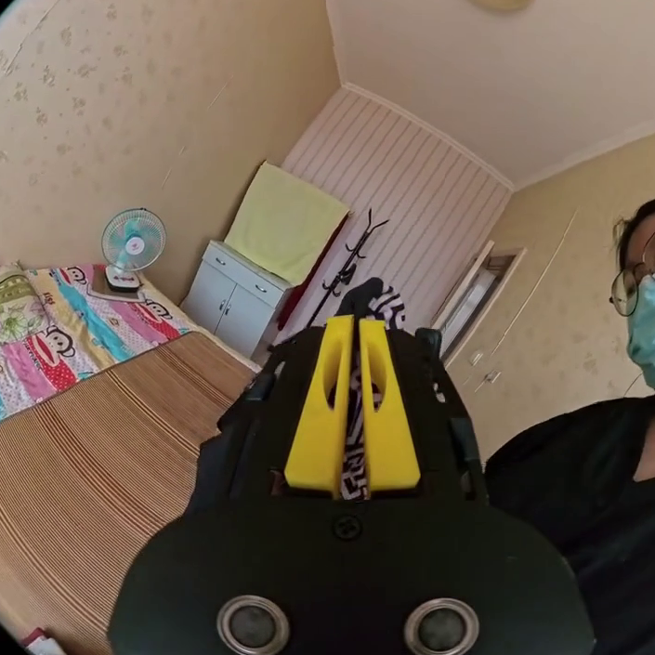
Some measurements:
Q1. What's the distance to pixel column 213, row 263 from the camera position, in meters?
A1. 2.072 m

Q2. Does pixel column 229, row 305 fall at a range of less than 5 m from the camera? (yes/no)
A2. yes

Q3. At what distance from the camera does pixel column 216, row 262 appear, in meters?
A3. 2.065 m

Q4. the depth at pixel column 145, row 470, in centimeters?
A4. 55.4 cm

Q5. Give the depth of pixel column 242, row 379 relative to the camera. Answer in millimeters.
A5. 1143 mm

